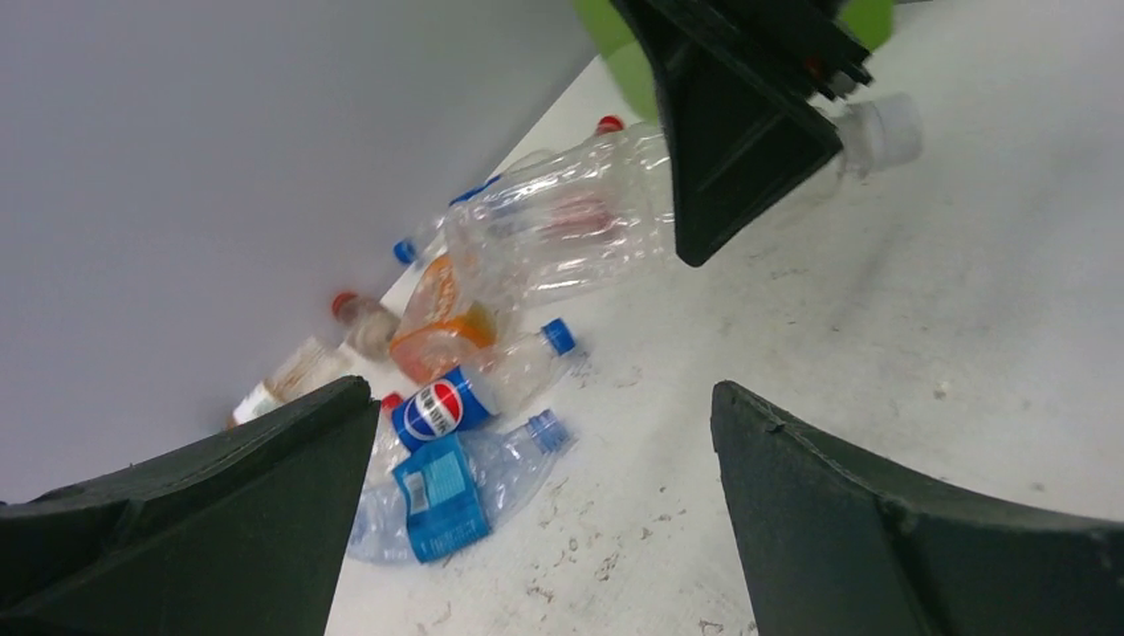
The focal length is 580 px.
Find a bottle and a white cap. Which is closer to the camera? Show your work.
Bottle: pixel (465, 482), depth ≈ 46.5 cm
White cap: pixel (887, 115), depth ≈ 19.7 cm
Comparison: 19.7 < 46.5
Closer to the camera: white cap
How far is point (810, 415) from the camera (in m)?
0.39
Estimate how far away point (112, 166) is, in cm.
53.3
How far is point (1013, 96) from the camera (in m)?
0.46
